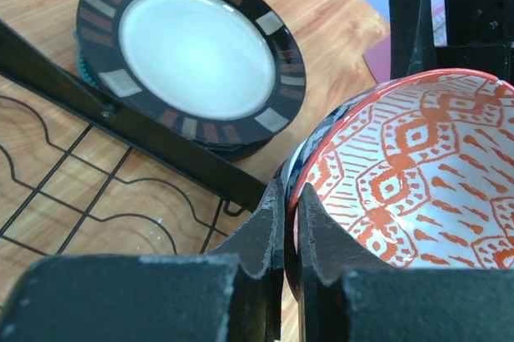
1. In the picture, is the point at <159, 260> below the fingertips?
Yes.
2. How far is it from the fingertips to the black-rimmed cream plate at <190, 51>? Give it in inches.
10.2 inches in a straight line.
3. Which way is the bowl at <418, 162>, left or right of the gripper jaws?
I'd say right.
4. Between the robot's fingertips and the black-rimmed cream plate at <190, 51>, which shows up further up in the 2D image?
The black-rimmed cream plate at <190, 51> is further up in the 2D image.
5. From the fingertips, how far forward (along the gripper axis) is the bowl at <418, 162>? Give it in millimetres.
Around 25 millimetres to go.
